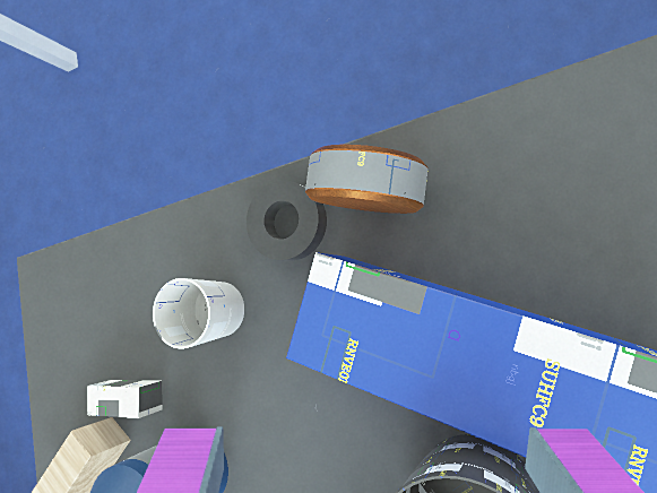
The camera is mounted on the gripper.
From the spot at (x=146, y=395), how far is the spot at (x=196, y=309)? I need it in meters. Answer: 0.09 m
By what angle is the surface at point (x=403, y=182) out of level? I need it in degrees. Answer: 52 degrees
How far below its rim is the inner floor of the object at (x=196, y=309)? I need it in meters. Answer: 0.05 m
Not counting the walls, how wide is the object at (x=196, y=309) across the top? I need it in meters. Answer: 0.05 m
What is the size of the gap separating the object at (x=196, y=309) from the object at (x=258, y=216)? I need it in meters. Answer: 0.04 m
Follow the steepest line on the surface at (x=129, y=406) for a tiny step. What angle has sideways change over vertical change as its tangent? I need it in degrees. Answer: 90 degrees
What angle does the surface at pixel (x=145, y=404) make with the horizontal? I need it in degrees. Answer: 89 degrees
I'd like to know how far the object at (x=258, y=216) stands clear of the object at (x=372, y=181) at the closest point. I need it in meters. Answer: 0.01 m
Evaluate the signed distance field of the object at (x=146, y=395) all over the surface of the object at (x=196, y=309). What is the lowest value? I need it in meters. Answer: 0.07 m
